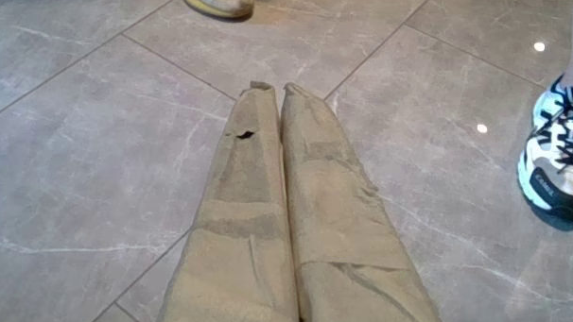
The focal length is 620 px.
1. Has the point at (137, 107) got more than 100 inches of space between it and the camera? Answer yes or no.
No.
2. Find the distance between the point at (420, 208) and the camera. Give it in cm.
97.9
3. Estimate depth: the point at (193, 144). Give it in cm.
101.3
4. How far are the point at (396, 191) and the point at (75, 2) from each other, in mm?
762
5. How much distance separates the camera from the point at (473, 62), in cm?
123.5
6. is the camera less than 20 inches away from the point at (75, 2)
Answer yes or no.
No.
